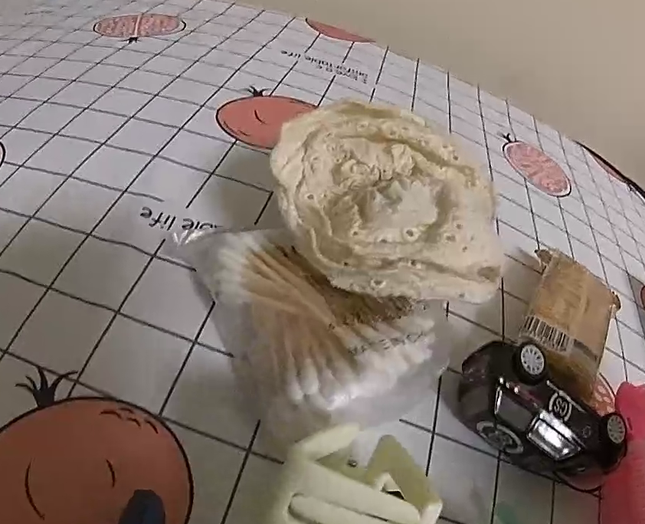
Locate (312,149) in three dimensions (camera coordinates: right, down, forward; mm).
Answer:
(-3, -37, 151)

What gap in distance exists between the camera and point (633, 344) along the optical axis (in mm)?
230

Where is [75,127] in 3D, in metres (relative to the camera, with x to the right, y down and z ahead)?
(-0.122, -0.076, 0.214)

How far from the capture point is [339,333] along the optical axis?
12.9 centimetres

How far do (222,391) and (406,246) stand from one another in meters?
0.071

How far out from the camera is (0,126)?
20.5 cm

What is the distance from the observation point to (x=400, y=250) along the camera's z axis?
12.4 centimetres

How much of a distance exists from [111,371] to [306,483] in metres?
0.086

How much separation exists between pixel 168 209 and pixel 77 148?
0.066 metres

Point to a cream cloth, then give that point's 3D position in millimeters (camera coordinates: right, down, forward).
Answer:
(381, 201), at (17, -18, 135)

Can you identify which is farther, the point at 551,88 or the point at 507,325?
the point at 551,88

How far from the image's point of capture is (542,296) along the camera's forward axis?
7.36 inches

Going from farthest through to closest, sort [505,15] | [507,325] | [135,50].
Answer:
[505,15], [135,50], [507,325]

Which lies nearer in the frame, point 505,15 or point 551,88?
point 505,15

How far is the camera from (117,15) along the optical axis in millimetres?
336

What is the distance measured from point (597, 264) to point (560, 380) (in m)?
0.152

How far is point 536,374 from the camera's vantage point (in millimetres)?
140

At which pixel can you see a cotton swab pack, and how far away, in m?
(328, 346), 0.127 m

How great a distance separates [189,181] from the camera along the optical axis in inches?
7.99
